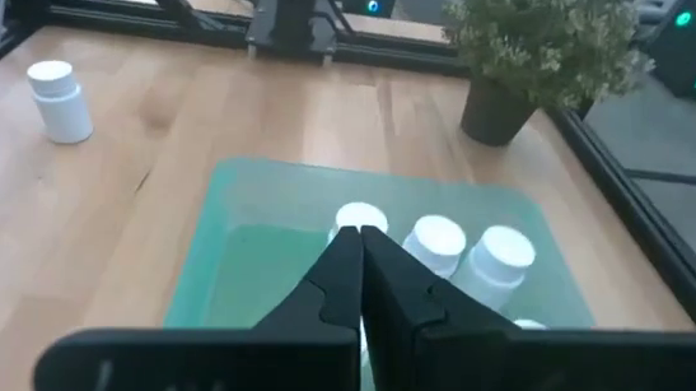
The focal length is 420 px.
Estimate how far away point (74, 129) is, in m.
0.396
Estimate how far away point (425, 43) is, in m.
0.642
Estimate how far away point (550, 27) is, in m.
0.366
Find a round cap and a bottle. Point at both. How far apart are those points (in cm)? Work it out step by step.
Round cap: at (51, 75), depth ~ 36.1 cm
Bottle: at (498, 263), depth ~ 27.5 cm
Difference across the image ~ 38.3 cm
Depth difference = 36.1 - 27.5 = 8.6 cm
Straight-line distance = sqrt(difference across the image**2 + depth difference**2) = sqrt(38.3**2 + 8.6**2) = 39.3 cm
